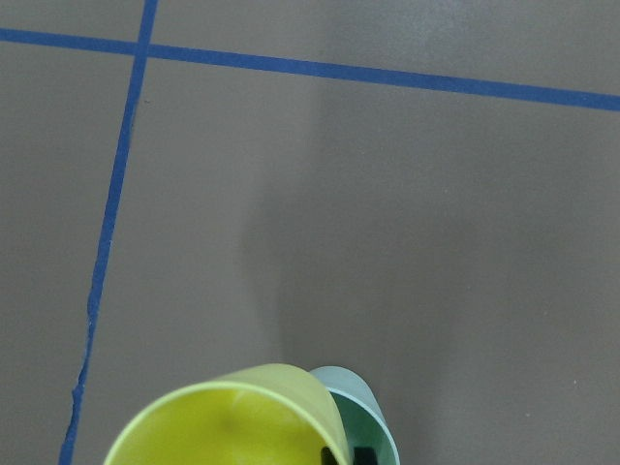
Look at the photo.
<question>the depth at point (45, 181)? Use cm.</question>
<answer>From the lens, point (45, 181) is about 33.9 centimetres away.</answer>
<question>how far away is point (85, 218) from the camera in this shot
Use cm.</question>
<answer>The distance between the lens and point (85, 218) is 33.3 centimetres.</answer>
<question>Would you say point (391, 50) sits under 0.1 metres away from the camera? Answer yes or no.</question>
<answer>No.</answer>
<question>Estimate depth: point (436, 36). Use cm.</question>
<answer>Point (436, 36) is at a depth of 30.6 centimetres.</answer>
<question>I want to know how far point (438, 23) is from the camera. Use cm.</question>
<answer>Looking through the camera, point (438, 23) is about 30.6 centimetres away.</answer>
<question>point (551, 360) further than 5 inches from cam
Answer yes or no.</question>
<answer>Yes.</answer>
